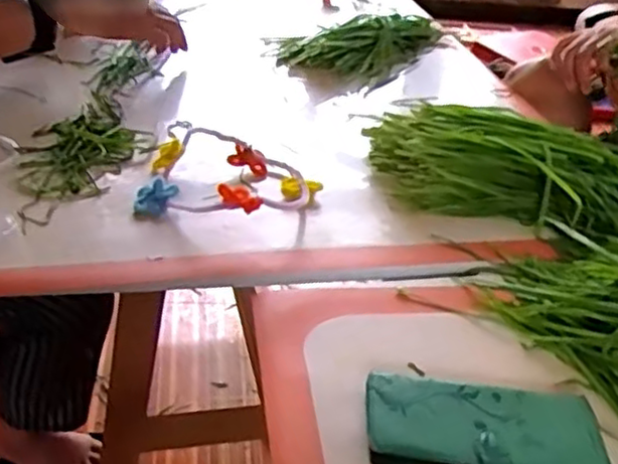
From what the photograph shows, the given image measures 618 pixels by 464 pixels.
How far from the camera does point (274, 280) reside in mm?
636

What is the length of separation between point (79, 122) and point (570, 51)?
59.8 cm

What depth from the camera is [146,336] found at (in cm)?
74.4

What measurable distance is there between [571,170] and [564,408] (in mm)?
325

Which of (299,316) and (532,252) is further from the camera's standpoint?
(532,252)

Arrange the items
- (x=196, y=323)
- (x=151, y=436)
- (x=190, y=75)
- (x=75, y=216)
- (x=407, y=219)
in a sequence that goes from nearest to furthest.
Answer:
(x=75, y=216)
(x=407, y=219)
(x=151, y=436)
(x=190, y=75)
(x=196, y=323)

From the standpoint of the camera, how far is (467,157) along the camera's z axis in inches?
29.20

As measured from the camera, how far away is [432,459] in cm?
46.6

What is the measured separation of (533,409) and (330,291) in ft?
0.628

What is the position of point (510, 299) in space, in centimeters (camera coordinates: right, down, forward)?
(17.6, 5.9, 62.5)

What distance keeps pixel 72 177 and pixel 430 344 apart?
39.1cm

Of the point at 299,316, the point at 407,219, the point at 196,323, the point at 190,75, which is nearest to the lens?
the point at 299,316

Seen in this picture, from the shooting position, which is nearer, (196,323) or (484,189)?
(484,189)

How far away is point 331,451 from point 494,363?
169 millimetres

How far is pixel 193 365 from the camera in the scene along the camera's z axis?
4.884ft

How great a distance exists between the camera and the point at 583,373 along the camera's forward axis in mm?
569

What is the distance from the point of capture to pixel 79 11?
0.863 metres

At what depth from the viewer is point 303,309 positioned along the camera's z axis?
23.23 inches

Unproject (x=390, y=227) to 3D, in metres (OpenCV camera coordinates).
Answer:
(0.083, -0.004, 0.728)

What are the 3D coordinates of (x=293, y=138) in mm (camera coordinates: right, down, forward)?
(-21, -127, 958)

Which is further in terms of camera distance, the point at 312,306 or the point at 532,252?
the point at 532,252

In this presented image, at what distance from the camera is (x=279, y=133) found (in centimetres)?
96.9

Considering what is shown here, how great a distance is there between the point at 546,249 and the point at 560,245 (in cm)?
1.5
